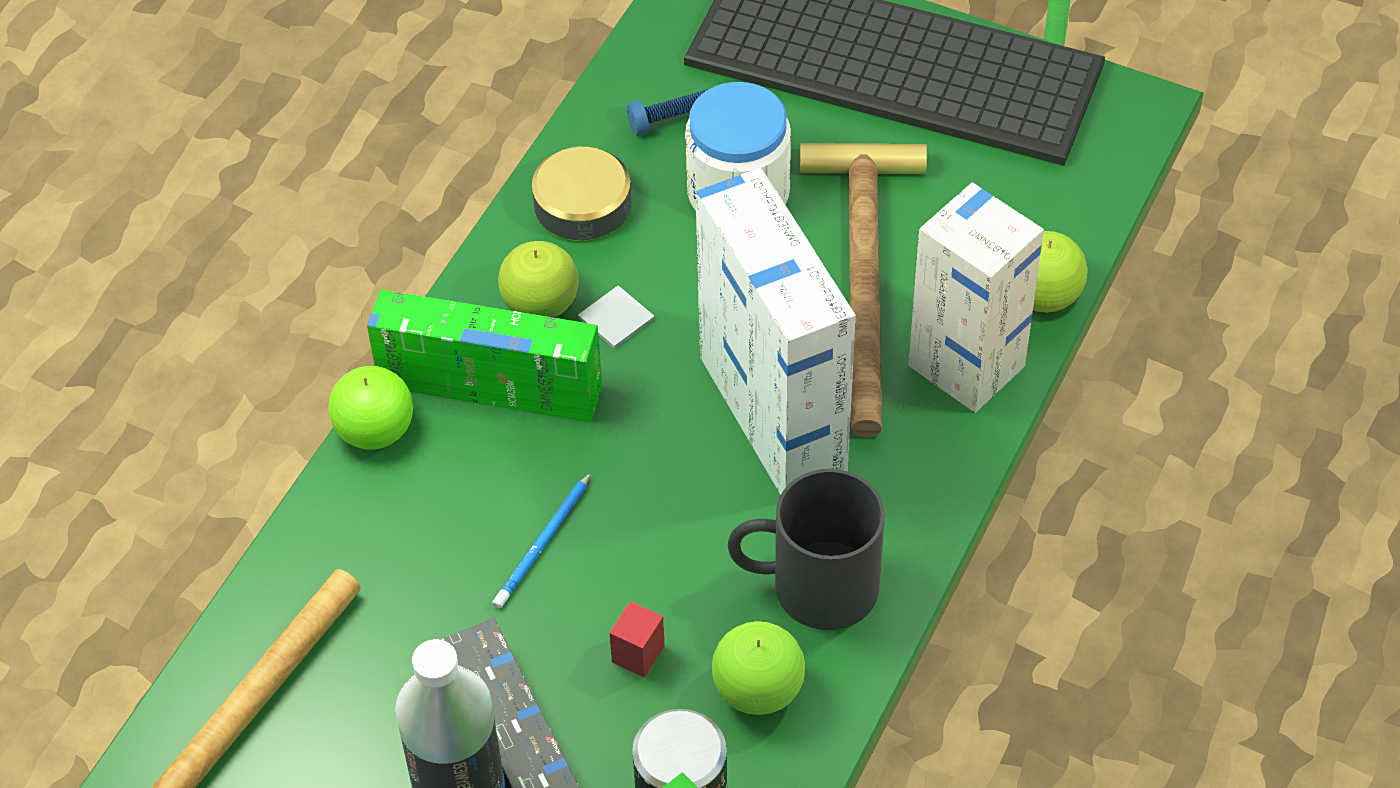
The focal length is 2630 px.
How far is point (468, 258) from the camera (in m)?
2.265
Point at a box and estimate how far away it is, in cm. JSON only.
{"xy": [974, 296], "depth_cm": 204.9}
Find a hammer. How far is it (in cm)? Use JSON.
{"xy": [864, 255], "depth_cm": 222.7}
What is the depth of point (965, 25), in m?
2.396
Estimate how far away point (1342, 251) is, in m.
3.306
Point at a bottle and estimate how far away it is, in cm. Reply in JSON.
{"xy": [447, 723], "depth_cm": 180.4}
